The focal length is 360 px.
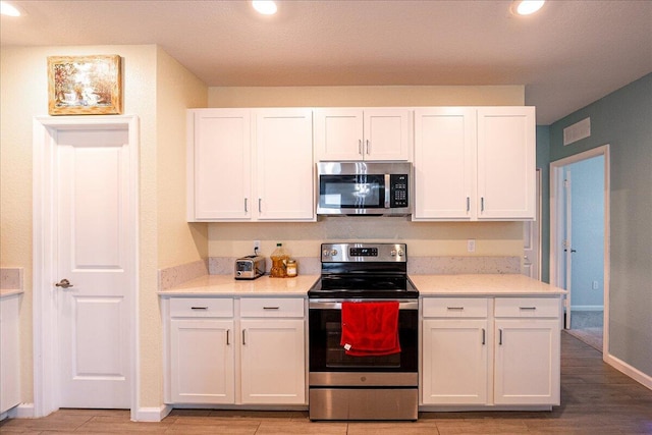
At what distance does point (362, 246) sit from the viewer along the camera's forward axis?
3.04m

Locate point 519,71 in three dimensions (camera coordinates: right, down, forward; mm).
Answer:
(1527, -1152, 2836)

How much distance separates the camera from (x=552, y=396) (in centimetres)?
246

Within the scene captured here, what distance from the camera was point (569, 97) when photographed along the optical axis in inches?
135

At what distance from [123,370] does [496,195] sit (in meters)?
3.05

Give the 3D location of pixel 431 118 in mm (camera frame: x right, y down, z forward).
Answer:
(822, -770, 2795)

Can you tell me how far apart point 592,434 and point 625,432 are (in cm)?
24

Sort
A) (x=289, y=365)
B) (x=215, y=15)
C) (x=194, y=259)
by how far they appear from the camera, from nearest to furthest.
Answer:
(x=215, y=15) < (x=289, y=365) < (x=194, y=259)

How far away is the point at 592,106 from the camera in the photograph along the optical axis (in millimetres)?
3645

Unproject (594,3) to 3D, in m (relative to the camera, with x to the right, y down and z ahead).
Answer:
(1.47, -1.17, 1.96)

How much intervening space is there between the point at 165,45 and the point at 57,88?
79 cm

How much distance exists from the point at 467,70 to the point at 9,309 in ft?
12.2

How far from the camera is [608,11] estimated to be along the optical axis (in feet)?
6.66

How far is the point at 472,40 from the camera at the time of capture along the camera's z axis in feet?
7.74

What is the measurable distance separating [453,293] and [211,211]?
1916 millimetres

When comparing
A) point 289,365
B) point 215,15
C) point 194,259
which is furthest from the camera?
point 194,259

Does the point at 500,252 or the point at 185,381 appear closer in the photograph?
the point at 185,381

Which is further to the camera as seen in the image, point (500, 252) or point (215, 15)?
point (500, 252)

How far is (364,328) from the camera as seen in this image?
91.7 inches

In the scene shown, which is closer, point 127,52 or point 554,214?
point 127,52

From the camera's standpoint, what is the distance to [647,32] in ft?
7.39

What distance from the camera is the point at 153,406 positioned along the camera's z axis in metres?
2.45

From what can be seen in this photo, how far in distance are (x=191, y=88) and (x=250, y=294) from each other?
175cm
